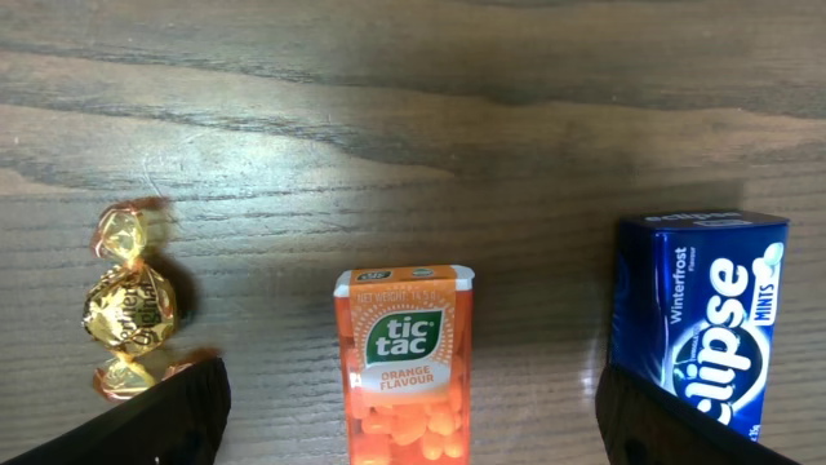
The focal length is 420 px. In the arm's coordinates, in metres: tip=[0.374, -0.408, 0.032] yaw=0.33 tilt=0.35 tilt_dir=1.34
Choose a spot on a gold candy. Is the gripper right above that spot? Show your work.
Gold candy: at (129, 310)
Where the gripper would land: (396, 354)
Error right in the picture ≈ -0.072 m
Error up in the picture ≈ 0.011 m
Picture right, in the arm's axes = (cos(yaw), sin(yaw)) = (cos(0.33), sin(0.33)) = (0.946, 0.324)
Picture up, in the arm's axes = (-sin(yaw), cos(yaw)) = (-0.324, 0.946)
Move = error right * picture right + error up * picture up = -0.072 * (0.946, 0.324) + 0.011 * (-0.324, 0.946) = (-0.072, -0.013) m
New position = tip + move = (0.374, -0.408) + (-0.072, -0.013) = (0.302, -0.421) m
Length of the move = sqrt((-0.072)^2 + (-0.013)^2) = 0.073 m
Lined up (within 0.02 m)? 0.073 >= 0.02, so no
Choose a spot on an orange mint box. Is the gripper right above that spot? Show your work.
Orange mint box: at (405, 373)
Where the gripper would land: (396, 354)
Error right in the picture ≈ 0.003 m
Error up in the picture ≈ -0.006 m
Picture right, in the arm's axes = (cos(yaw), sin(yaw)) = (cos(0.33), sin(0.33)) = (0.946, 0.324)
Picture up, in the arm's axes = (-sin(yaw), cos(yaw)) = (-0.324, 0.946)
Move = error right * picture right + error up * picture up = 0.003 * (0.946, 0.324) + (-0.006) * (-0.324, 0.946) = (0.005, -0.005) m
New position = tip + move = (0.374, -0.408) + (0.005, -0.005) = (0.379, -0.413) m
Length of the move = sqrt(0.005^2 + (-0.005)^2) = 0.007 m
Lined up (within 0.02 m)? 0.007 < 0.02, so yes
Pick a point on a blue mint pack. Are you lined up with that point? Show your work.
Blue mint pack: at (705, 317)
Where the gripper would land: (396, 354)
Error right in the picture ≈ 0.084 m
Error up in the picture ≈ 0.010 m
Picture right, in the arm's axes = (cos(yaw), sin(yaw)) = (cos(0.33), sin(0.33)) = (0.946, 0.324)
Picture up, in the arm's axes = (-sin(yaw), cos(yaw)) = (-0.324, 0.946)
Move = error right * picture right + error up * picture up = 0.084 * (0.946, 0.324) + 0.010 * (-0.324, 0.946) = (0.076, 0.037) m
New position = tip + move = (0.374, -0.408) + (0.076, 0.037) = (0.450, -0.371) m
Length of the move = sqrt(0.076^2 + 0.037^2) = 0.085 m
Lined up (within 0.02 m)? 0.085 >= 0.02, so no
